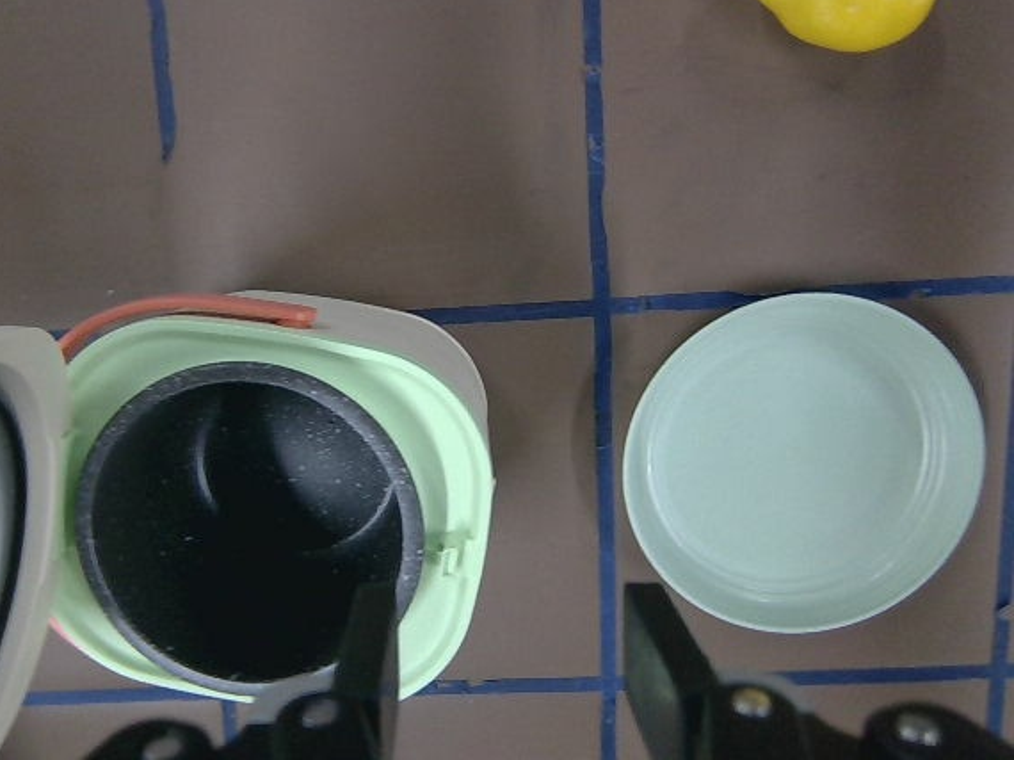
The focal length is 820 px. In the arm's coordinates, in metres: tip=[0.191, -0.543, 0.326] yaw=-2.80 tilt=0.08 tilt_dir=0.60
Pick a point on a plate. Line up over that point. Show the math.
Plate: at (803, 461)
Going straight down, the gripper lands at: (511, 368)
Gap right in the image ≈ 0.168 m
Gap up in the image ≈ -0.055 m
Image right, in the arm's axes = (cos(yaw), sin(yaw)) = (cos(-2.80), sin(-2.80)) = (-0.942, -0.335)
Image up, in the arm's axes = (-sin(yaw), cos(yaw)) = (0.335, -0.942)
Move = gap right × image right + gap up × image up = 0.168 × (-0.942, -0.335) + (-0.055) × (0.335, -0.942) = (-0.177, -0.004) m
Target = tip + move = (0.191, -0.543) + (-0.177, -0.004) = (0.014, -0.547) m
Length of the move = √((-0.177)² + (-0.004)²) = 0.177 m
Lined up to begin with (within 0.02 m)? 0.177 ≥ 0.02, so no
